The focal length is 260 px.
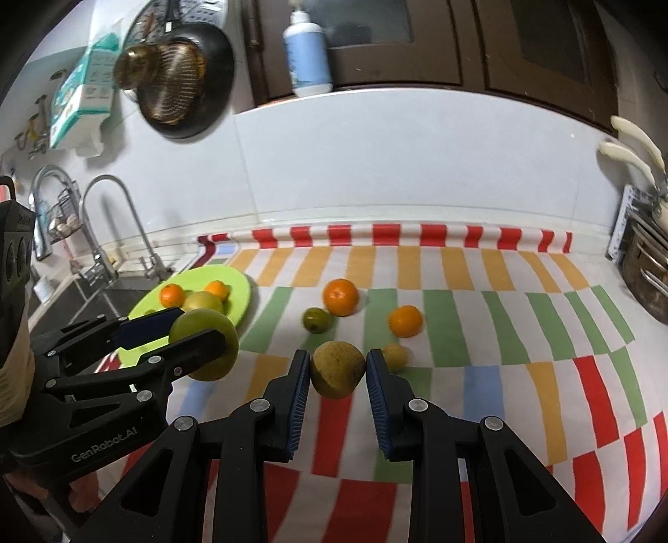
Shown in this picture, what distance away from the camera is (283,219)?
43.8 centimetres

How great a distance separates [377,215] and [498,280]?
0.697ft

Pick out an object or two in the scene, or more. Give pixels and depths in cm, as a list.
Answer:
- brownish-yellow fruit (337, 369): 10.9 cm
- striped cloth (522, 334): 23.0 cm
- loose oranges (341, 297): 27.6 cm

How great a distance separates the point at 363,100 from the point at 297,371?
1.177 ft

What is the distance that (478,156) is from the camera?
1.008 feet

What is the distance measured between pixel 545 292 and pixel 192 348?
399mm

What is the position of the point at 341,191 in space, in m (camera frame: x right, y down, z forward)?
(0.006, -0.153, 0.391)

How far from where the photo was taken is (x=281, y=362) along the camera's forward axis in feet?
0.824

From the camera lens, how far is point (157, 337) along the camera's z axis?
0.146 m

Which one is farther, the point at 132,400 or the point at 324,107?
the point at 324,107

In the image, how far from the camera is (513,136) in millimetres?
270

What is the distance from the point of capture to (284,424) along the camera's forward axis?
0.069 m

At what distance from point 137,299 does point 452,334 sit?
572 millimetres

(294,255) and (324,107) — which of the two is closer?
(324,107)

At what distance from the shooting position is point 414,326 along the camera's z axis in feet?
0.803

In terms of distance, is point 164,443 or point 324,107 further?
point 324,107

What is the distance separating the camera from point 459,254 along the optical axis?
0.367m

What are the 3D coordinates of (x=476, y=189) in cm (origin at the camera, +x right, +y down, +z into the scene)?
(21.8, -15.3, 34.1)
